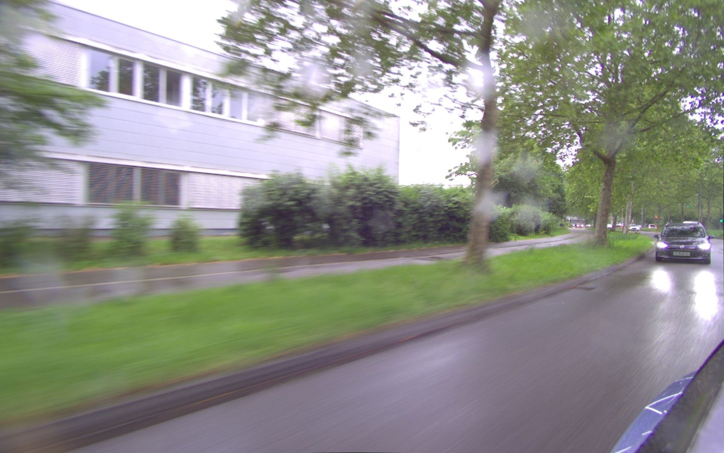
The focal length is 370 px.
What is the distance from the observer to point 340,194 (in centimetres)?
1561

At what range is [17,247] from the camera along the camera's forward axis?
30.3ft

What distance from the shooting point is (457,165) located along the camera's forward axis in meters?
36.6

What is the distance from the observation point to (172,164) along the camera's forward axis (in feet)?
61.7

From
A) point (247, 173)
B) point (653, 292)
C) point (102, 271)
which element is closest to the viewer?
point (653, 292)

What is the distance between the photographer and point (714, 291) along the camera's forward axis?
8.43 m

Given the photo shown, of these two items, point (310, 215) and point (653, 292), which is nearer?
point (653, 292)

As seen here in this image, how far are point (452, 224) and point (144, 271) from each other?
1637 cm

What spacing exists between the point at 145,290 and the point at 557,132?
24044 mm

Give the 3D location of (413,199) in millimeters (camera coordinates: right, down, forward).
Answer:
(2876, -1093, 18979)

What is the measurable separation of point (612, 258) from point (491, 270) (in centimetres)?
725

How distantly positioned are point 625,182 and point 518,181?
15.3 meters

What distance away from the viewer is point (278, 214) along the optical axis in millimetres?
13745

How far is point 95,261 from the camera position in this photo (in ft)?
32.6

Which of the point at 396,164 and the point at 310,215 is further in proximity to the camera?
the point at 396,164

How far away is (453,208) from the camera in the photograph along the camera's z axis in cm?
2100

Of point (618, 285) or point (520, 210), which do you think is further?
point (520, 210)

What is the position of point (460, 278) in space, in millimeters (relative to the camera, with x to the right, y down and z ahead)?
(2299, 1205, 8348)

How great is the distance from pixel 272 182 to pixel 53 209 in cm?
990

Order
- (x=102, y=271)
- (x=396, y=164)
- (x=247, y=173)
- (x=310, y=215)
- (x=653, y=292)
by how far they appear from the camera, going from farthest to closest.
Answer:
(x=396, y=164) → (x=247, y=173) → (x=310, y=215) → (x=102, y=271) → (x=653, y=292)

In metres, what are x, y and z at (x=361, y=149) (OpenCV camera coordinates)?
(0.34, -5.24, 28.21)

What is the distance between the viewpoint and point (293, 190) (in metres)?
14.2

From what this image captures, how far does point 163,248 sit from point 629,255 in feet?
59.3
